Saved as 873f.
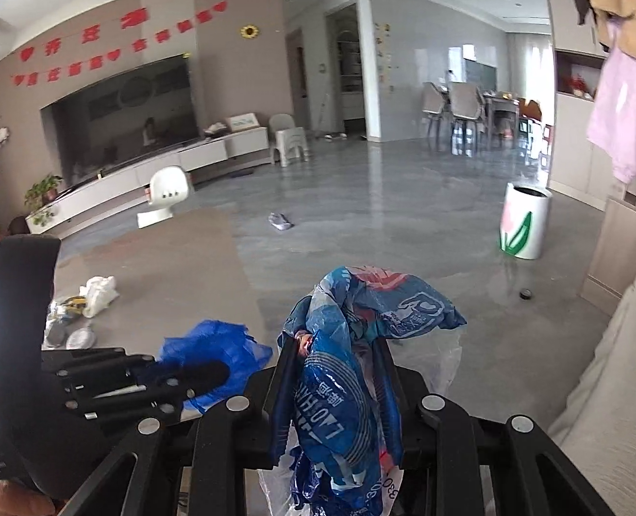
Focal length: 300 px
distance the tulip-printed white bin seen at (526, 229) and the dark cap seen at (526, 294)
The distance from the tulip-printed white bin seen at (526, 229) to the dark cap seen at (526, 294) is 0.31 m.
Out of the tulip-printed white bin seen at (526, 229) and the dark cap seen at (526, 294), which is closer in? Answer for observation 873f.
Of the tulip-printed white bin seen at (526, 229) and the dark cap seen at (526, 294), the shallower in depth is the dark cap.
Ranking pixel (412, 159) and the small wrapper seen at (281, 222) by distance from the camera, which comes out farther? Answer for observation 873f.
Looking at pixel (412, 159) and the small wrapper seen at (281, 222), the one further back is pixel (412, 159).
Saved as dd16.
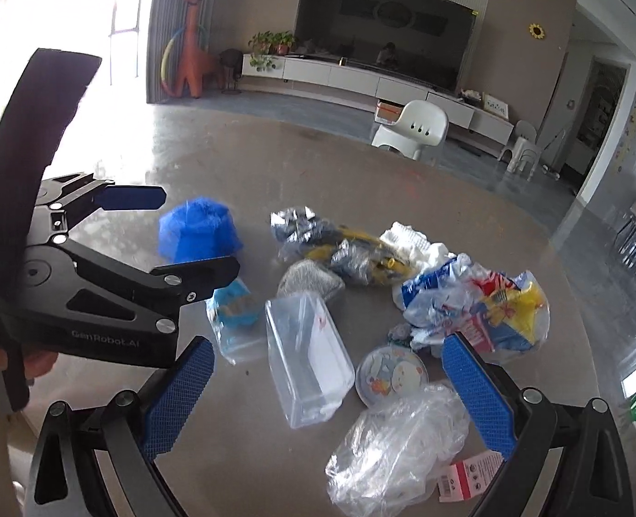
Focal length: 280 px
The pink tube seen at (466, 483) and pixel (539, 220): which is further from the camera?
Between the pink tube seen at (466, 483) and pixel (539, 220), the one lying at greater depth is pixel (539, 220).
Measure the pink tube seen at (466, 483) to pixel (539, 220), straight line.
The pink tube seen at (466, 483) and pixel (539, 220) are 2.02 m apart.
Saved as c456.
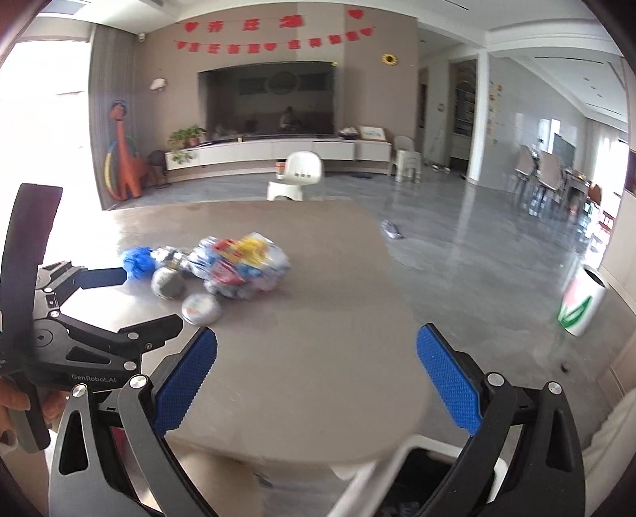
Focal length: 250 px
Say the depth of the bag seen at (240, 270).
From the lens, the bag seen at (240, 270) is about 0.30 m away.
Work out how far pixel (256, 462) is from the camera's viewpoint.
In this image, the depth of pixel (256, 462) is roughly 0.16 m.
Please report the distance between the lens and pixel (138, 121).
Pixel (138, 121) has a depth from the camera of 2.26 m.
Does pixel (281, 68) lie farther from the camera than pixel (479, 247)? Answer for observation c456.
Yes.
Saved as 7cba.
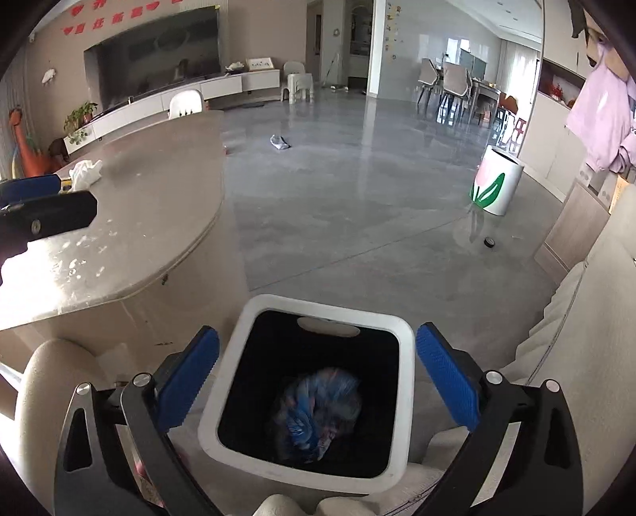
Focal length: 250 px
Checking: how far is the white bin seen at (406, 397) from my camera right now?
From the viewpoint of this photo, the white bin seen at (406, 397) is 0.21 m away.
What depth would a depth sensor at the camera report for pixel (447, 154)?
In camera coordinates, pixel (447, 154) has a depth of 1.49 m.
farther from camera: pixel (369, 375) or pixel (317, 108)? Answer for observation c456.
Of pixel (369, 375) and pixel (317, 108), the one sitting further away is pixel (317, 108).
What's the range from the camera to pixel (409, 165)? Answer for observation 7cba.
From the lens, pixel (409, 165) is about 1.23 m away.
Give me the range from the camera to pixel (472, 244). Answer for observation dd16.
The z-distance from the camera to pixel (472, 244) is 0.35 m.
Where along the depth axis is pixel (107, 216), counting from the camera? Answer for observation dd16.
Looking through the camera, pixel (107, 216) is about 0.27 m away.
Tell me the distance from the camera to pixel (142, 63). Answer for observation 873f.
The distance between the camera and pixel (142, 63) comes out to 2.07 m.
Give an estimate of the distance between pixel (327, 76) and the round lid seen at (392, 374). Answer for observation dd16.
distance from pixel (327, 76) to the round lid seen at (392, 374) is roughly 2.68 m
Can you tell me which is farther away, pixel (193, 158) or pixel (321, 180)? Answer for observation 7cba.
Of pixel (193, 158) and pixel (321, 180), the camera is farther from pixel (321, 180).
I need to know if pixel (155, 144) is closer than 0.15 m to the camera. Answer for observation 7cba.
No.
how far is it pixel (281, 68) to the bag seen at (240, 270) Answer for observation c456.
Pixel (281, 68) and the bag seen at (240, 270) sit about 2.84 m from each other.
